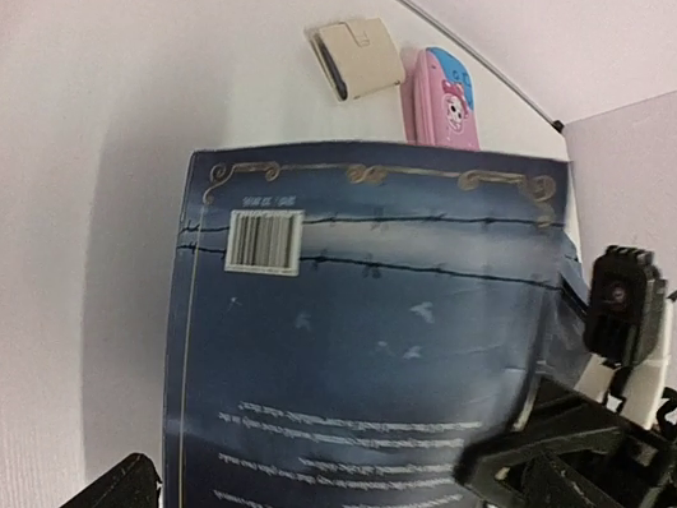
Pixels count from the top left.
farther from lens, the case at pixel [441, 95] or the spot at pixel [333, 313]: case at pixel [441, 95]
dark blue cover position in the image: [357, 369]
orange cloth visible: Nope
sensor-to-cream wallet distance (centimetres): 40
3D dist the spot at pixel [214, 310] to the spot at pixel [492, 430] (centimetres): 11
